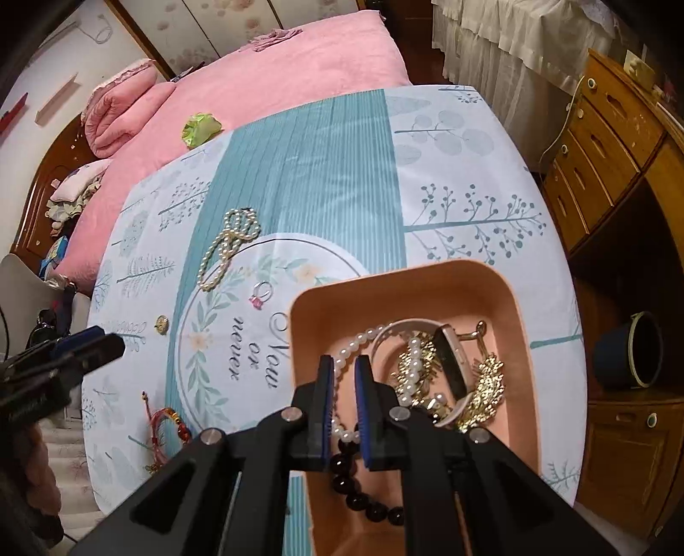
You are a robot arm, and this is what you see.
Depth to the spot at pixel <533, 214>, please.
Roughly 7in

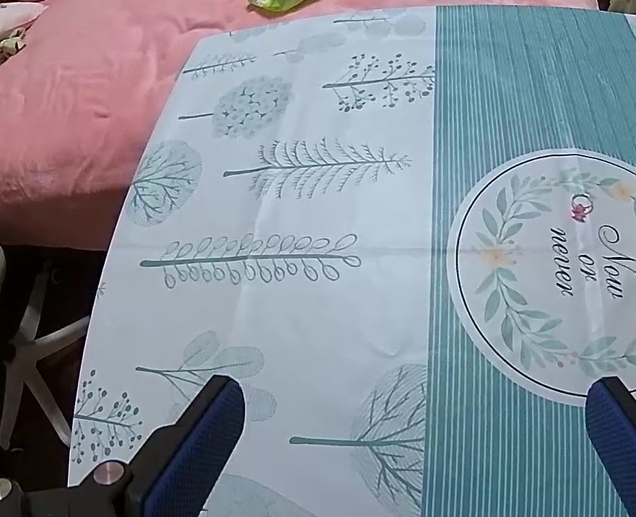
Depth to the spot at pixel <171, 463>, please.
Roughly 3in

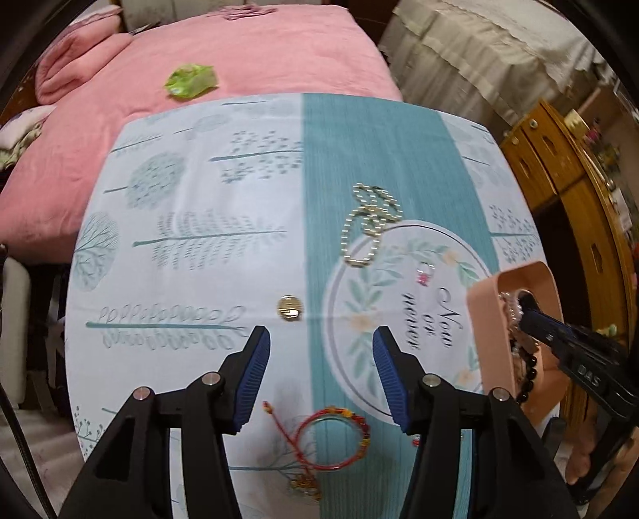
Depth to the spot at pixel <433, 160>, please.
Roughly 11in

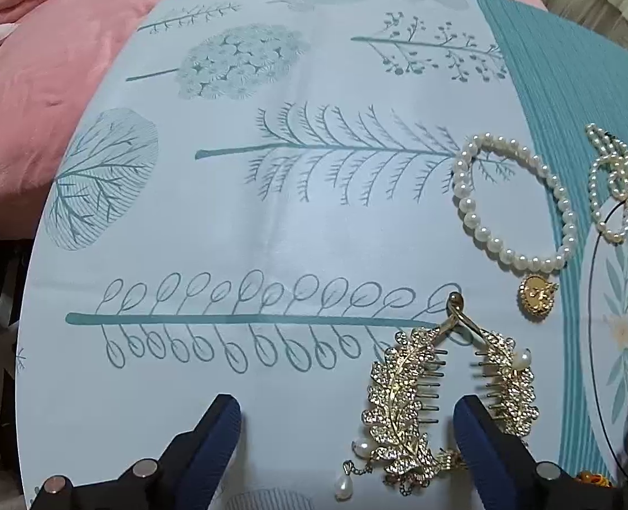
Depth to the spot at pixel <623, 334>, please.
Roughly 5in

